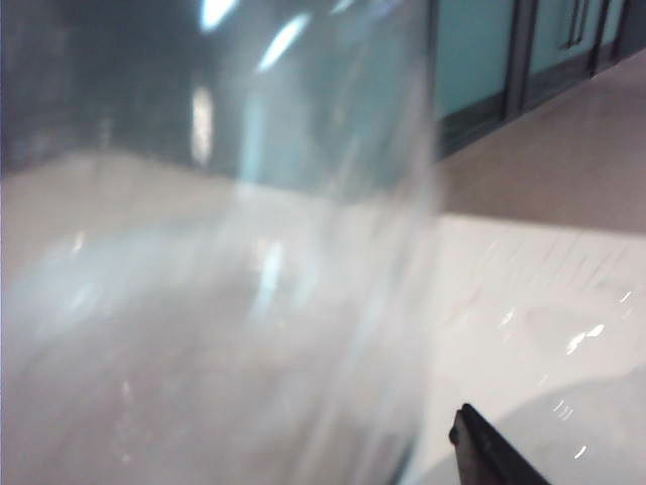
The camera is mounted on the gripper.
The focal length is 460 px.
Which one is closer up, point (348, 406) or point (596, 469)? -> Point (596, 469).
Which one is closer up, point (277, 357) or point (532, 153)? -> Point (277, 357).
Report the depth value at point (479, 393). -> About 0.209 metres.
